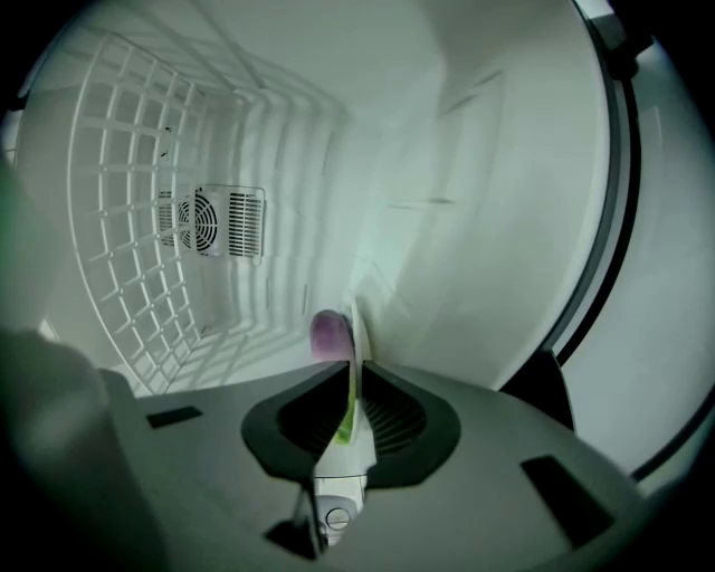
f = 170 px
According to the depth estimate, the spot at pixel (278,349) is twenty-five centimetres from the camera.
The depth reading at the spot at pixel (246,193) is nineteen centimetres.
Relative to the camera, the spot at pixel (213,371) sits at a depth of eighteen centimetres.
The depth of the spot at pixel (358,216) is twenty-two centimetres.
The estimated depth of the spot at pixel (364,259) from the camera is twenty-two centimetres.
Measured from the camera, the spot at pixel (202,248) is twenty centimetres away.
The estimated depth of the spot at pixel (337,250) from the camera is twenty-three centimetres.
